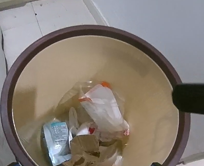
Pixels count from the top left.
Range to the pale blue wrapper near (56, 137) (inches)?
14.8in
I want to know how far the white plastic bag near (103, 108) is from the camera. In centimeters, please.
37.9cm
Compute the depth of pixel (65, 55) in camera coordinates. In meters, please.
0.306m
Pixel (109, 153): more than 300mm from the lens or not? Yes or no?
yes
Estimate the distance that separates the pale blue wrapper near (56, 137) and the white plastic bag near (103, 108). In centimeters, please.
11.4cm
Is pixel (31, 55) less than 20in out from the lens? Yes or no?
yes
